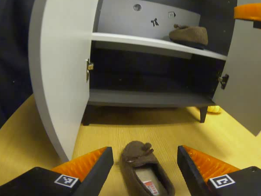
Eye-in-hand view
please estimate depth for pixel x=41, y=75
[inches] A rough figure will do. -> Depth: 5 inches.
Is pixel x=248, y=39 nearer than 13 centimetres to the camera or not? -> no
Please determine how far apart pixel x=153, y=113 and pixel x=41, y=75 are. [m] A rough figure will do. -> About 0.50 metres apart.
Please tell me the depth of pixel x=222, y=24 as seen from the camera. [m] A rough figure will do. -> Around 0.40 metres.
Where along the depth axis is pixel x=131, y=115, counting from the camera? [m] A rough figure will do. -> Looks like 0.54 metres.
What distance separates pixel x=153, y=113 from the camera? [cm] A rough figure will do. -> It's about 57 centimetres away.
